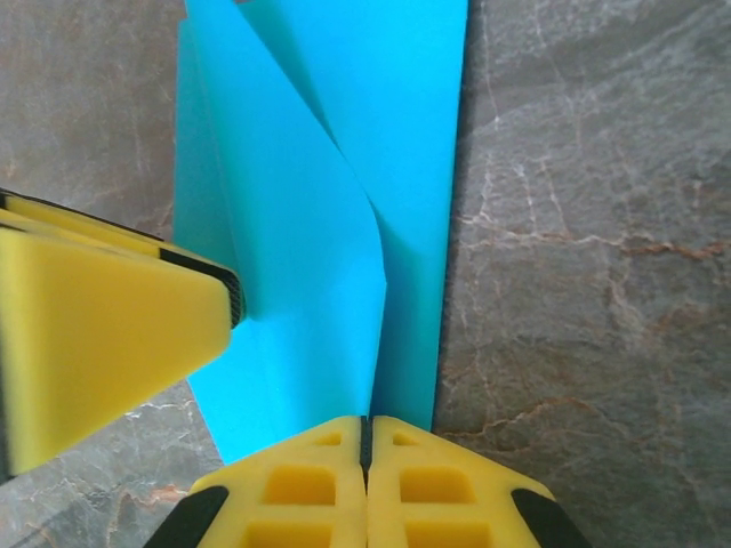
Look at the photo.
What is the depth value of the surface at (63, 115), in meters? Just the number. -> 0.178
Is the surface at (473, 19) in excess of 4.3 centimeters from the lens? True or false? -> True.
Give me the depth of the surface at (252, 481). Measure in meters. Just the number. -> 0.066
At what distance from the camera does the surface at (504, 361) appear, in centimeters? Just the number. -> 8.2
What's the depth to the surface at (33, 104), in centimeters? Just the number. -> 19.3
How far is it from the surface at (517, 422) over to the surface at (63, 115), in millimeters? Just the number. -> 200
